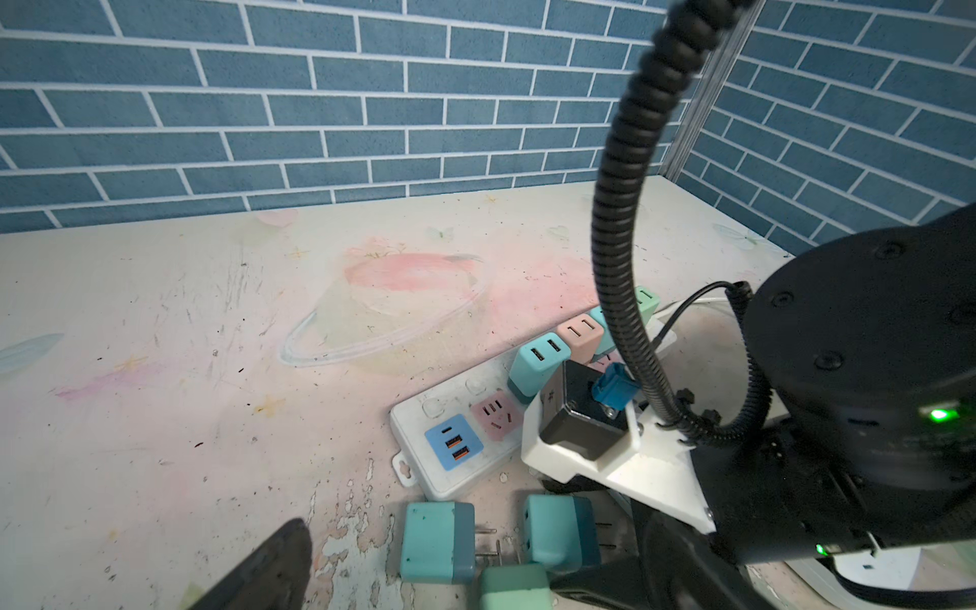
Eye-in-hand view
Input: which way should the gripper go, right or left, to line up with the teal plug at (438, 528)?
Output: left
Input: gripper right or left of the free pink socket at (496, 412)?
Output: left
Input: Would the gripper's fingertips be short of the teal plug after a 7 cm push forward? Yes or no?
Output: yes
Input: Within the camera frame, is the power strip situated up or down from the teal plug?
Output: up
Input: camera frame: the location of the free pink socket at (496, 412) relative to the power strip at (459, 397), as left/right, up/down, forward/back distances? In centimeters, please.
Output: right by 3.1 cm; down by 1.1 cm; back by 0.5 cm
